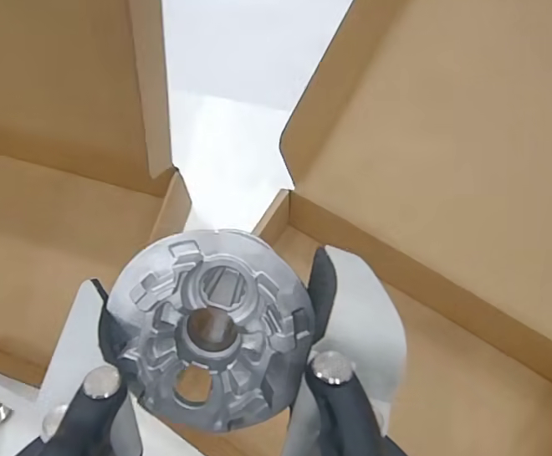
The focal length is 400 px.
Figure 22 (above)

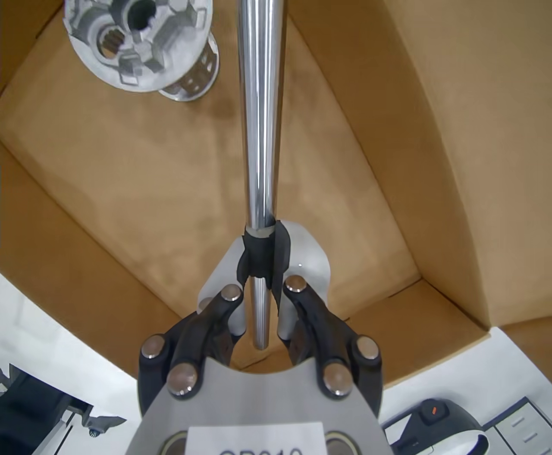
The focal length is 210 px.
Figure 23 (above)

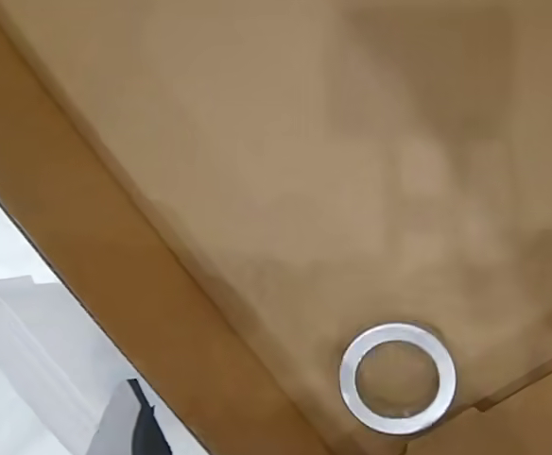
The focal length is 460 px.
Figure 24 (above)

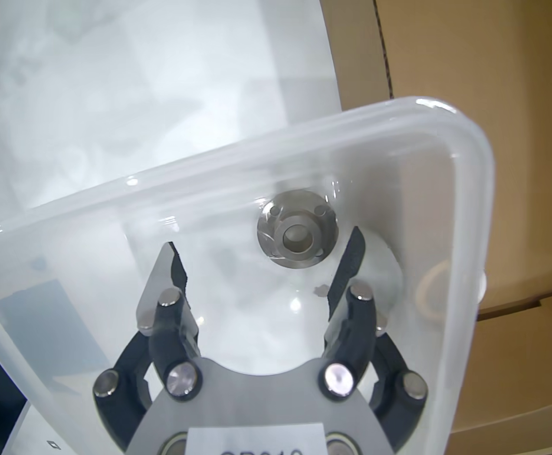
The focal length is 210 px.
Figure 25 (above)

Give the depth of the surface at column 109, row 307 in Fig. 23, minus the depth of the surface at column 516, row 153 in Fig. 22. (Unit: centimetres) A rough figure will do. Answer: -14 centimeters
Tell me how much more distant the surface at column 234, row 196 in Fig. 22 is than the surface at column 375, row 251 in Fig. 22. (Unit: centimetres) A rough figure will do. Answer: about 8 centimeters
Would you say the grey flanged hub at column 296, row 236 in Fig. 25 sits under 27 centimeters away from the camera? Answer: yes
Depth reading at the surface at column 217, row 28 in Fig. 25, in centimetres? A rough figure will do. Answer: about 11 centimeters
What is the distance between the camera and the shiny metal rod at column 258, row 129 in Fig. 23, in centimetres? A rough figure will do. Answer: about 8 centimeters
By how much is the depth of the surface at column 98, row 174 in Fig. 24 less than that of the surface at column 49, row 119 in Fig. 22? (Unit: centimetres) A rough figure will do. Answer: 13 centimeters
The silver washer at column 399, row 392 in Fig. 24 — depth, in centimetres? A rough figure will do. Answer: about 19 centimeters
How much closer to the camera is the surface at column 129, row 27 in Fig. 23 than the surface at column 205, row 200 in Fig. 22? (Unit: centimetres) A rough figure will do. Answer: 34 centimeters
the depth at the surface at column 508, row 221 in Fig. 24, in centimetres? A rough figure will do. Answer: about 17 centimeters
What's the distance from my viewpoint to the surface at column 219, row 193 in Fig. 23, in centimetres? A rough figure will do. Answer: about 15 centimeters
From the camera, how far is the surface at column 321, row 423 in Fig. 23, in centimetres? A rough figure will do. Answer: about 5 centimeters
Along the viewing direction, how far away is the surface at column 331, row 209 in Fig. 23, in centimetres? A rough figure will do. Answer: about 16 centimeters
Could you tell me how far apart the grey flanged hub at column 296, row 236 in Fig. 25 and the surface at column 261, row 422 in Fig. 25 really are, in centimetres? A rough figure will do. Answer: about 9 centimeters
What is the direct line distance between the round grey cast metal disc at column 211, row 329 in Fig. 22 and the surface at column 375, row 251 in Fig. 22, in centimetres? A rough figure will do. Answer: about 24 centimeters
